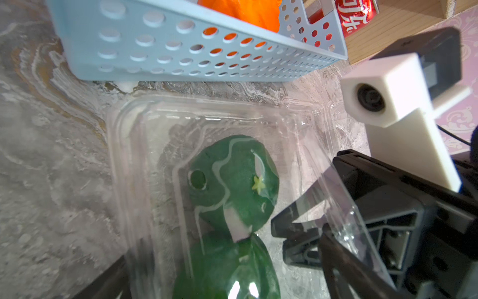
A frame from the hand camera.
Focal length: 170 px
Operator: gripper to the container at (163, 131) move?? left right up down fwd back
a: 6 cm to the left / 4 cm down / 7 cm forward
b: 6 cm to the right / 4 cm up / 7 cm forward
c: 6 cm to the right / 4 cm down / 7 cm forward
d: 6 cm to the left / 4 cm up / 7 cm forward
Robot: d: 6 cm to the left / 4 cm up / 7 cm forward
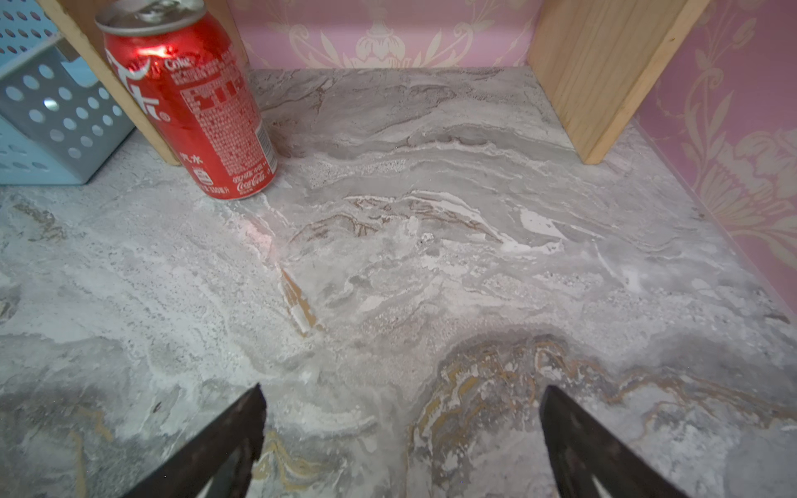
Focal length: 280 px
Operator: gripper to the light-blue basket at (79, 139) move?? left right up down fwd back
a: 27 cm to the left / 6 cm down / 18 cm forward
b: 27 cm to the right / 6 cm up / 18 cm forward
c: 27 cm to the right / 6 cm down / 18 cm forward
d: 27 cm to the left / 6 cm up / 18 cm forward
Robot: d: 27 cm to the left / 6 cm up / 18 cm forward
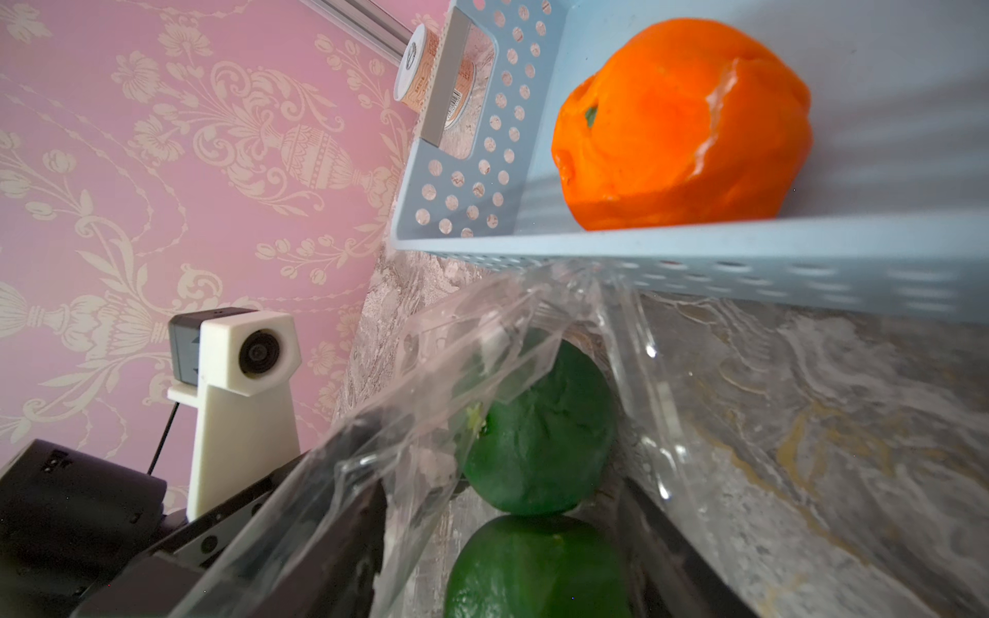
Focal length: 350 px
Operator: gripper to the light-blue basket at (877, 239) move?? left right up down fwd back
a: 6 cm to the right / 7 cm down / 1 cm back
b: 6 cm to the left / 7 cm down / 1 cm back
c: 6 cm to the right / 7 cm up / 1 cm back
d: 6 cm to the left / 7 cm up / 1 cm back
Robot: c: 6 cm to the right / 7 cm up / 1 cm back
